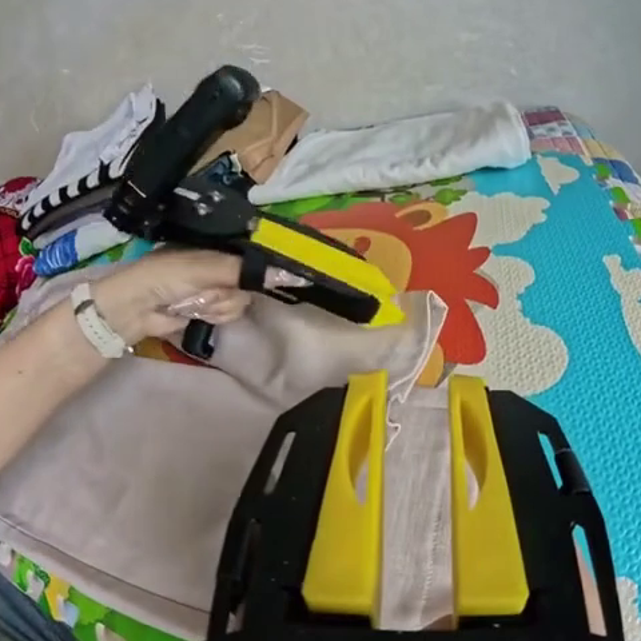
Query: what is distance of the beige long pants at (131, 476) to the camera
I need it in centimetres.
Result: The depth of the beige long pants at (131, 476) is 44.2 cm.
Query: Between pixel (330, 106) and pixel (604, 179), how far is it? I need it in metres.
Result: In the real scene, pixel (604, 179) and pixel (330, 106) are separated by 0.895 m, point to point.
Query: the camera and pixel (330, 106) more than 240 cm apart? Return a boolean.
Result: false
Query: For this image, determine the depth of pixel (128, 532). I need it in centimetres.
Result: From the lens, pixel (128, 532) is about 38.6 cm away.
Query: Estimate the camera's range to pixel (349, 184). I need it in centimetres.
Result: The distance from the camera to pixel (349, 184) is 80.0 cm.
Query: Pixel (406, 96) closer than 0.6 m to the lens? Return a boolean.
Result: false
